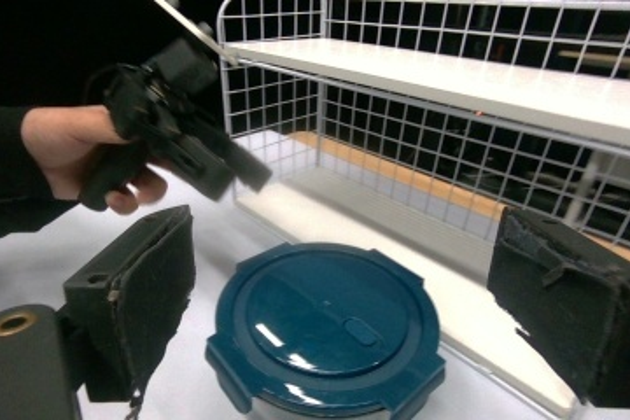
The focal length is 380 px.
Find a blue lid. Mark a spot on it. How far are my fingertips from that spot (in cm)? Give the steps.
Where the fingertips would meet: pixel (333, 231), depth ≈ 11.2 cm
Blue lid: pixel (324, 345), depth ≈ 22.7 cm
Ahead = object depth − fingertip depth = 22.7 − 11.2 = 11.5 cm
Right of the fingertips ≈ 0.4 cm
Down from the fingertips ≈ 7.5 cm
Straight-line distance = √(ahead² + right² + down²) = √(11.5² + 0.4² + 7.5²) = 13.7 cm
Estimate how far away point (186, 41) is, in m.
0.28
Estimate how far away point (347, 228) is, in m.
0.44
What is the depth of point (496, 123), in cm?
23.1
